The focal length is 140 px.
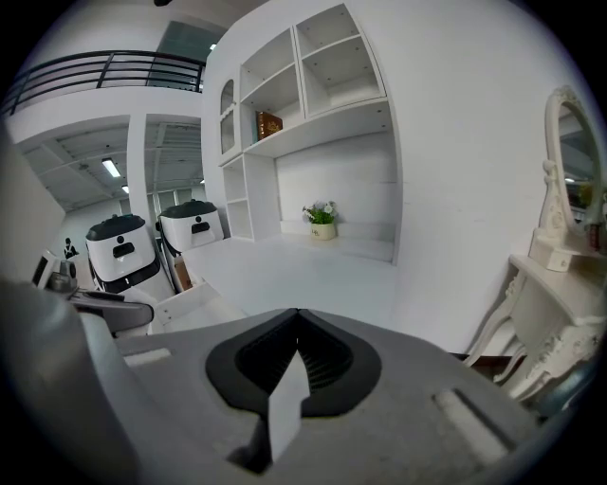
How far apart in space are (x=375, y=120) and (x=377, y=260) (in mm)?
512

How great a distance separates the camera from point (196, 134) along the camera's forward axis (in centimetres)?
205.1

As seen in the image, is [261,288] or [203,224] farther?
[203,224]

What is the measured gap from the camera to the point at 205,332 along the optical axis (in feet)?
0.205

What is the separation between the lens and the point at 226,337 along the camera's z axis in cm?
6.2

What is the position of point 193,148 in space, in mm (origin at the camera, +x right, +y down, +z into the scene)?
(-2475, -2068, 2525)

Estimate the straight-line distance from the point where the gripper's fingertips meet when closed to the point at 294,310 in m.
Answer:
0.006

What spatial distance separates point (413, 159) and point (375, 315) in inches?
23.78

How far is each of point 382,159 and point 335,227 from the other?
396 mm

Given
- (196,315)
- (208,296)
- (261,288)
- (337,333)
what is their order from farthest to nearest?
(208,296) > (196,315) > (261,288) > (337,333)

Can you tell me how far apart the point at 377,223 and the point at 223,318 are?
734mm

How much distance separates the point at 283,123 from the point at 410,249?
3.254 ft

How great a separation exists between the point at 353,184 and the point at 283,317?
688 millimetres

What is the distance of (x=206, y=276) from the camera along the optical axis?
0.448 m

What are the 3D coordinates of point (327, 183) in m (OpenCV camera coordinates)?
(0.137, -0.287, 0.720)

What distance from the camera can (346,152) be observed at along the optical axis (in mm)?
617

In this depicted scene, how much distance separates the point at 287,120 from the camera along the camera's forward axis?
28.65 inches

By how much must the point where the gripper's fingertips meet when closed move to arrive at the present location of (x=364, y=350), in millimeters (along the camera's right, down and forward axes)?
(37, 0, -53)

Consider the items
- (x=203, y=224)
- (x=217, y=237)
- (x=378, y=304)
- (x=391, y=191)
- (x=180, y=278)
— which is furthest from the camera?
(x=217, y=237)

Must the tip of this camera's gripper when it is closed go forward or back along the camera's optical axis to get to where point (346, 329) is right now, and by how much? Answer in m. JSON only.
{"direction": "back", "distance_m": 0.032}

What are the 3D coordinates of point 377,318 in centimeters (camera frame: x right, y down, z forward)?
(14.2, 15.3, 23.2)

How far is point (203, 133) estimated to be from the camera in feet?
4.623

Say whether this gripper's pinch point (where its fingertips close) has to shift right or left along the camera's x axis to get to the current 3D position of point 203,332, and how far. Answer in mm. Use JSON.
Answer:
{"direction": "left", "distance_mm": 48}

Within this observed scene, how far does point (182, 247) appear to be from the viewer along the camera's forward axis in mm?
979

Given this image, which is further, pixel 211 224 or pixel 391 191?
pixel 211 224

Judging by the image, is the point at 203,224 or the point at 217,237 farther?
the point at 217,237

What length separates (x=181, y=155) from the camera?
8.780ft
